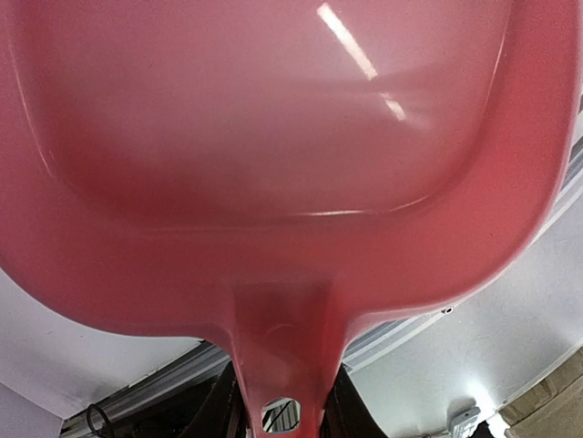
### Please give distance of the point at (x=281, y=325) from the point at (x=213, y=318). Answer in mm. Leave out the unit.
16

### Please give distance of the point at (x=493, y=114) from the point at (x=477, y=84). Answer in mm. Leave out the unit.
9

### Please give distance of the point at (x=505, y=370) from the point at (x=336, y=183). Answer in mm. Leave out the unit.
421

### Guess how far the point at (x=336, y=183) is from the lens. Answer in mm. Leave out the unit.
78

